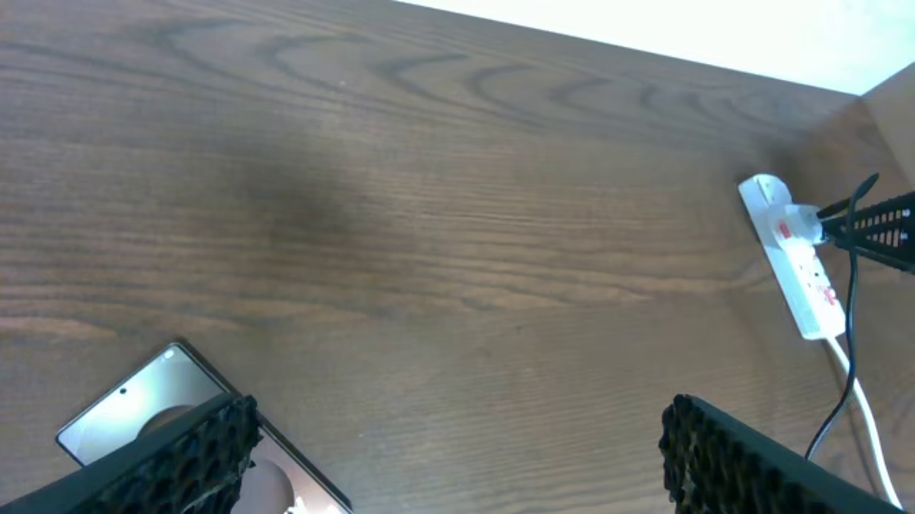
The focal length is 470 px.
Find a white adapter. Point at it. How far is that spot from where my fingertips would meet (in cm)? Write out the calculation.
Where the fingertips would meet: at (457, 421), depth ≈ 9.5 cm
White adapter: at (787, 223), depth ≈ 52.3 cm
Ahead = object depth - fingertip depth = 52.3 - 9.5 = 42.8 cm
Right of the fingertips ≈ 37.0 cm
Down from the fingertips ≈ -7.2 cm
Distance = sqrt(ahead^2 + right^2 + down^2) = sqrt(42.8^2 + 37.0^2 + (-7.2)^2) = 57.0 cm
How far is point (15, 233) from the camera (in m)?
0.293
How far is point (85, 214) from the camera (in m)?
0.311
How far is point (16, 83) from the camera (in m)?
0.328
